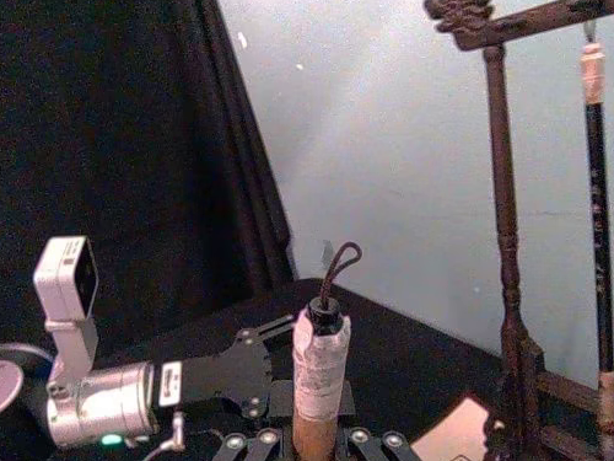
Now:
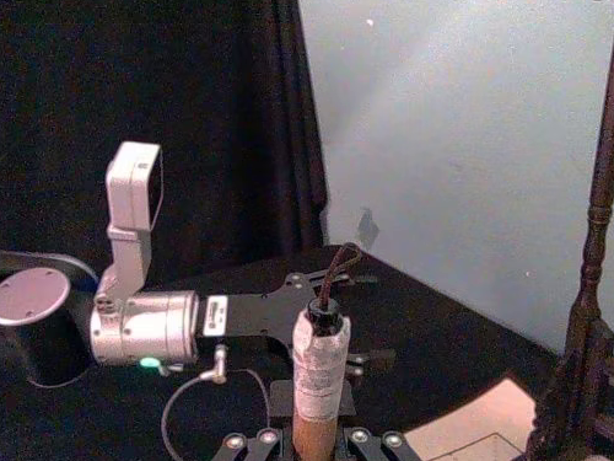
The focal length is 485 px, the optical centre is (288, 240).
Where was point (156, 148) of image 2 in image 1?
[82, 239]
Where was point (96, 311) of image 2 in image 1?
[50, 398]
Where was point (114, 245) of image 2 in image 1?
[55, 336]
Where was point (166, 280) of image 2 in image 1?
[141, 339]
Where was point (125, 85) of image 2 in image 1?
[75, 155]
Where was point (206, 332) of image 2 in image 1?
[162, 402]
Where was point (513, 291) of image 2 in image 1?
[468, 308]
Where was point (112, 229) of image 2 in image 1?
[49, 323]
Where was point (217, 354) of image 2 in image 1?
[175, 422]
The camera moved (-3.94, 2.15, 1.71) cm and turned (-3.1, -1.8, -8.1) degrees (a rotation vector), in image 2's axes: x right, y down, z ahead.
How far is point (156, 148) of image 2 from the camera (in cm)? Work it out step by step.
Same point in image 1: (82, 239)
Lens distortion: small
With the camera's turn undone = (82, 239) rotated by (3.1, 1.8, 8.1) degrees = (103, 185)
Disparity in x = 103 − 156 = -53 px
Pixels from centre = 103 − 288 = -185 px
Depth = (focal length × move right − pixels from centre × move ahead) ÷ disparity = (485 × (-3.94) − (-185) × 1.71) ÷ (-53) = (-1910.9 − (-316.35)) ÷ (-53) = -1594.55 ÷ (-53) = 30.1 cm
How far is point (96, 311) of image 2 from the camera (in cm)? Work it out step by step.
Same point in image 1: (50, 398)
Lens distortion: small
With the camera's turn undone = (50, 398) rotated by (3.1, 1.8, 8.1) degrees = (54, 335)
Disparity in x = 54 − 96 = -42 px
Pixels from centre = 54 − 288 = -234 px
Depth = (focal length × move right − pixels from centre × move ahead) ÷ disparity = (485 × (-3.94) − (-234) × 1.71) ÷ (-42) = (-1910.9 − (-400.14)) ÷ (-42) = -1510.76 ÷ (-42) = 36.0 cm
